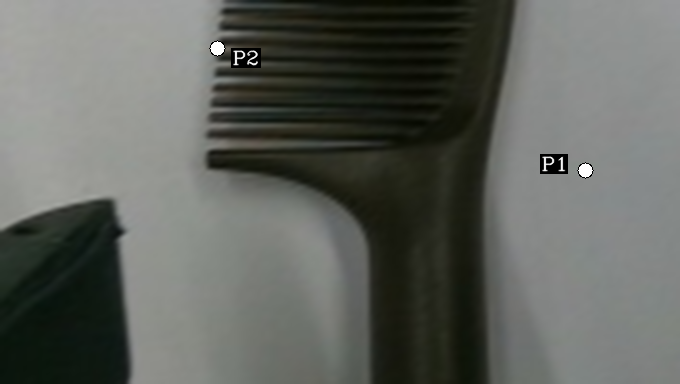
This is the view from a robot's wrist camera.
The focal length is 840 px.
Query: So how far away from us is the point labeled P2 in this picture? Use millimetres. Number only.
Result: 146
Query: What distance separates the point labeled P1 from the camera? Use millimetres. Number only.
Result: 147
